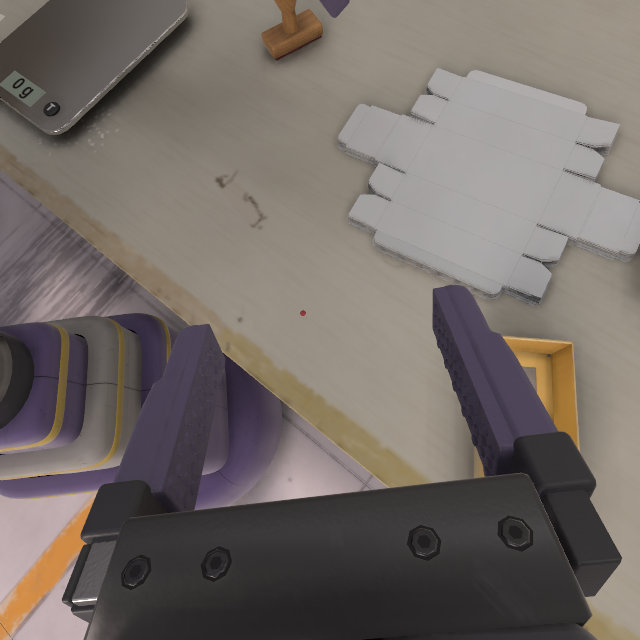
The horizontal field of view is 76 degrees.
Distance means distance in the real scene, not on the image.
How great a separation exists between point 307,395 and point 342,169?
0.720ft

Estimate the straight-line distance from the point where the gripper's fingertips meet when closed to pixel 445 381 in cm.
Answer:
22.3

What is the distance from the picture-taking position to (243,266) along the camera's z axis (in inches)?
14.79

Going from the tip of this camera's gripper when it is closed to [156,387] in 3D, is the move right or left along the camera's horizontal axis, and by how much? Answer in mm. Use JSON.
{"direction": "left", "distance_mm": 45}

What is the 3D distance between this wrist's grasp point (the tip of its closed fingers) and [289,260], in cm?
25.0

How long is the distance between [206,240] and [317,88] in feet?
0.666

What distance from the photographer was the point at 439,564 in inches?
2.25

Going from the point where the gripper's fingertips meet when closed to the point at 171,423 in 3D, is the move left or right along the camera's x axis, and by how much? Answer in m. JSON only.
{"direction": "left", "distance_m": 0.037}

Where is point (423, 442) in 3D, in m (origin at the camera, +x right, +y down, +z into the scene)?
(0.079, 0.094, 0.313)

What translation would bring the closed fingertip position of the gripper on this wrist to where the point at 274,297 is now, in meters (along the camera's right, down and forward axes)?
(-0.041, -0.022, 0.233)

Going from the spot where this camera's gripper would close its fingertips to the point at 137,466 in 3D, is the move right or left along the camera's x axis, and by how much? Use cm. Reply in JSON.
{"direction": "left", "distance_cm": 4.1}

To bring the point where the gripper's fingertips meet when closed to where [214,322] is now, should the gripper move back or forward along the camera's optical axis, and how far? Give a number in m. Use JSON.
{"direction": "forward", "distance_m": 0.232}

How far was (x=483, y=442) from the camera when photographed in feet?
0.292

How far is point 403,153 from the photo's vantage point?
388 millimetres

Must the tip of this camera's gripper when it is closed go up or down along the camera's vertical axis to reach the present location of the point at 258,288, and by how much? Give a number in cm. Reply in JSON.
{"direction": "up", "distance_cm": 3.0}

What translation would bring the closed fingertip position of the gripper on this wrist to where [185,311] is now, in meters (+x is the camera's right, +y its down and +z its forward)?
(-0.122, -0.009, 0.238)

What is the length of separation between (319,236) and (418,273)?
0.315 ft

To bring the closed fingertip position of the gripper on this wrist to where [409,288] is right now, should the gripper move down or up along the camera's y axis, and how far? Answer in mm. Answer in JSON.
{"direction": "up", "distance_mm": 29}

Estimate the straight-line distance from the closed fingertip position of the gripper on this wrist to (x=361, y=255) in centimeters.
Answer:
24.6

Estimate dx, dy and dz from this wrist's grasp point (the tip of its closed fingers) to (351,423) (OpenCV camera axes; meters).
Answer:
(0.024, 0.080, 0.193)
